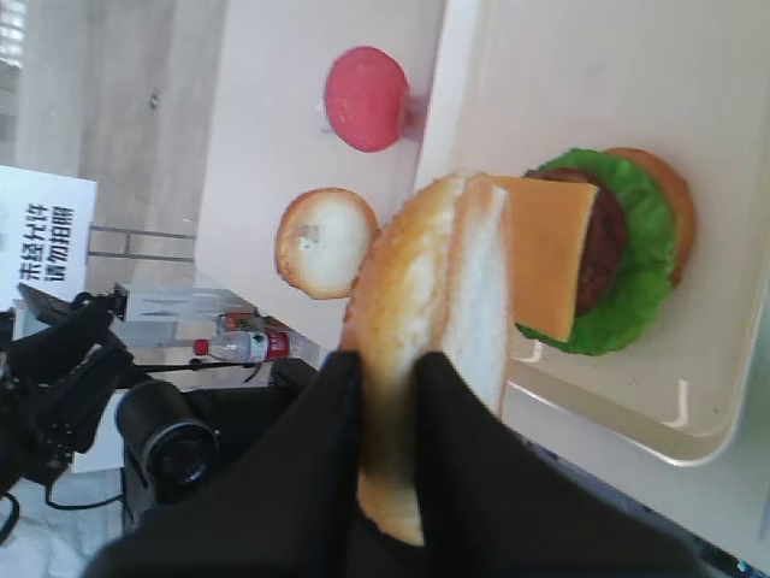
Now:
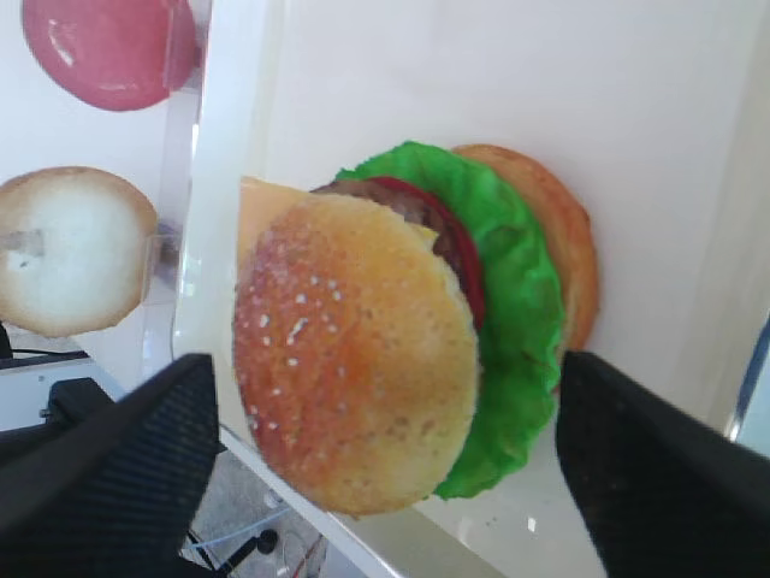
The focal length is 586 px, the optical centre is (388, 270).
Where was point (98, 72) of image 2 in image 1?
[358, 128]
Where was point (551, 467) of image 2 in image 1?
[669, 338]
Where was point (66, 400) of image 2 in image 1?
[286, 372]
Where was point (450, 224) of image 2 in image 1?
[603, 190]
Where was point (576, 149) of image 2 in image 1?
[677, 147]
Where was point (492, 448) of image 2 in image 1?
[634, 317]
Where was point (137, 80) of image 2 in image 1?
[377, 132]
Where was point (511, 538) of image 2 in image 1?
[644, 389]
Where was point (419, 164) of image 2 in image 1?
[581, 160]
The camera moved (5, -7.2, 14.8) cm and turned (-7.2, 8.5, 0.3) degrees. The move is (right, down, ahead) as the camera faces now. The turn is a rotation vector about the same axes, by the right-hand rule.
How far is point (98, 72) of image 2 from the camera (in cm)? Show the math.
In image 1: (358, 128)
Lens distortion: small
Corrected for the turn = (358, 128) rotated by (7.2, -8.5, -0.3) degrees = (265, 44)
Disparity in x = 265 - 98 = 167 px
Pixels from centre = 265 - 388 = -123 px
Depth = (focal length × move right - pixels from centre × move ahead) / disparity = (586 × 5 - (-123) × 14.8) / 167 = (2930 - (-1820.4)) / 167 = 4750.4 / 167 = 28.4 cm
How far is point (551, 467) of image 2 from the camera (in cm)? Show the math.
In image 1: (669, 338)
Lens distortion: small
Corrected for the turn = (669, 338) rotated by (7.2, -8.5, -0.3) degrees = (567, 261)
Disparity in y = 261 - 467 = -206 px
Pixels from centre = 261 - 270 = -9 px
Depth = (focal length × move down - pixels from centre × move ahead) / disparity = (586 × (-7.2) - (-9) × 14.8) / (-206) = (-4219.2 - (-133.2)) / (-206) = -4086 / (-206) = 19.8 cm
